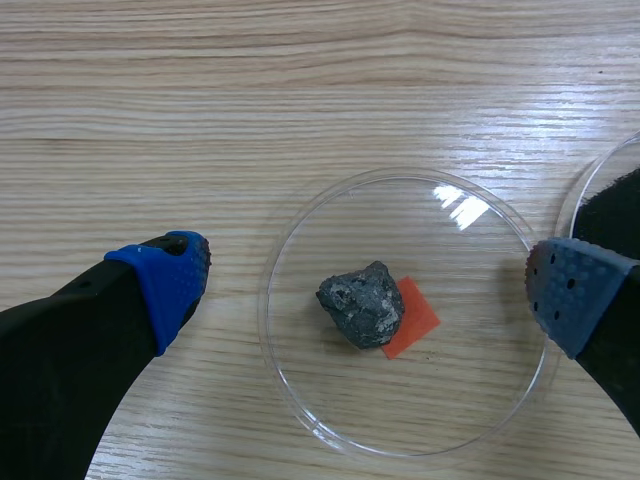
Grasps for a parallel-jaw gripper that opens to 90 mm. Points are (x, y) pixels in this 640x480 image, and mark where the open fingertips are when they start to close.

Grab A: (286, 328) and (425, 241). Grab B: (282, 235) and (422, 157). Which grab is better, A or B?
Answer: A

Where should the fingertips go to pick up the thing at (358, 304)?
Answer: [[290, 279], [434, 331]]

